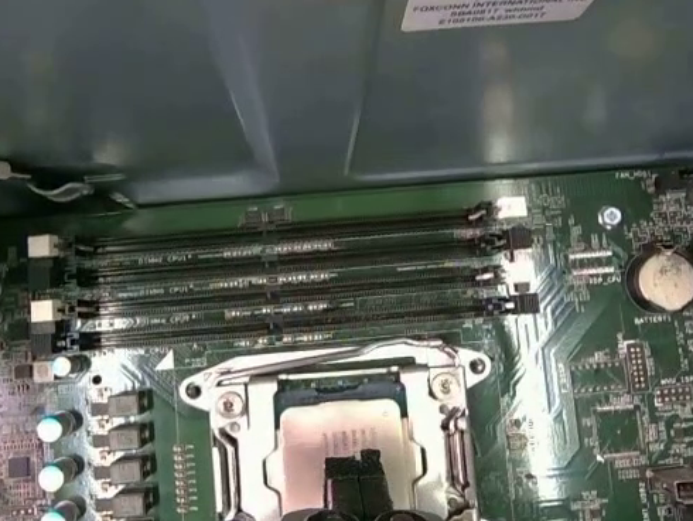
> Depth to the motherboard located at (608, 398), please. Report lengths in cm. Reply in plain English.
Roughly 19.1 cm from the viewpoint.
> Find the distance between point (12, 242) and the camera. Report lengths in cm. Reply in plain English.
About 18.5 cm from the camera.
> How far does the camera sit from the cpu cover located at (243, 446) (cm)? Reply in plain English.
It's about 17.7 cm away.
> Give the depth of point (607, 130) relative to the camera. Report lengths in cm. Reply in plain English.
That's 16.3 cm.
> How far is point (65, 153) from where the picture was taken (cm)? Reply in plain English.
The depth is 14.4 cm.
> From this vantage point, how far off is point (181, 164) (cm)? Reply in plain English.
About 16.2 cm.
